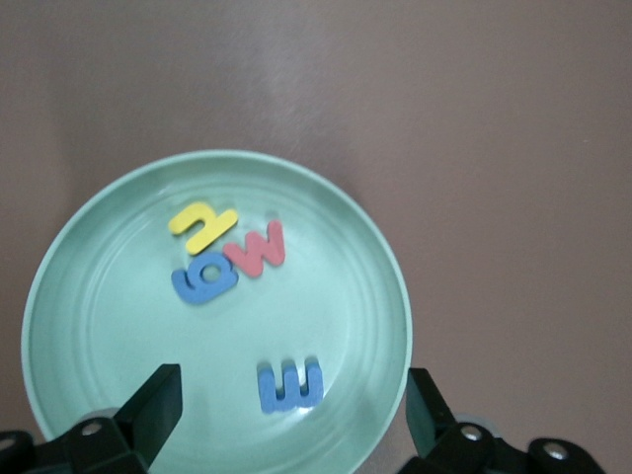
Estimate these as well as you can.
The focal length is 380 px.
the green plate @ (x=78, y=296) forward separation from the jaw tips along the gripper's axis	0.042 m
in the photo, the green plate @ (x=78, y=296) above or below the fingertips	above
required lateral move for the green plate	left
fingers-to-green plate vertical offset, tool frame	0.029 m up
